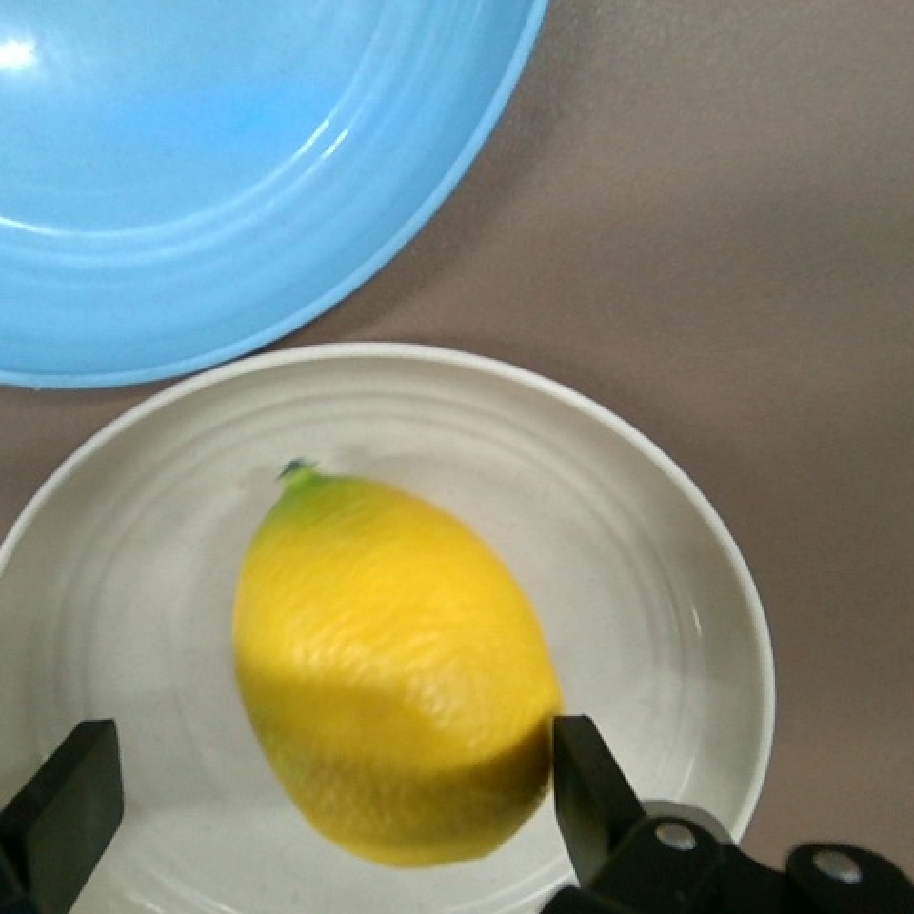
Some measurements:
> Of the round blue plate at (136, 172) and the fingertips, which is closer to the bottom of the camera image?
the fingertips
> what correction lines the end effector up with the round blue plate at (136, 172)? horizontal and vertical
left by 43 mm / up by 122 mm
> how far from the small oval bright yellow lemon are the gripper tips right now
34 mm
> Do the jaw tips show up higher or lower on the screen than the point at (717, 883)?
higher
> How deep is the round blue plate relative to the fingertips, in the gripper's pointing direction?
8 mm
